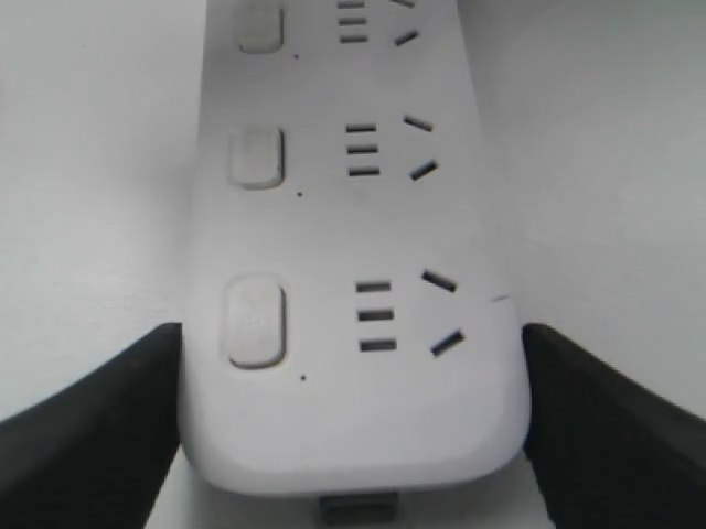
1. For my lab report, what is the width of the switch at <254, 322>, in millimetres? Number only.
12
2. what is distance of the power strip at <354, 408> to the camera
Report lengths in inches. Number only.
3.9
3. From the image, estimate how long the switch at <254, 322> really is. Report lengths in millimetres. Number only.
18
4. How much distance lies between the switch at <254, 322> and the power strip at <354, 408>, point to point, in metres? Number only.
0.026
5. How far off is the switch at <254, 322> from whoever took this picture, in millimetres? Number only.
107
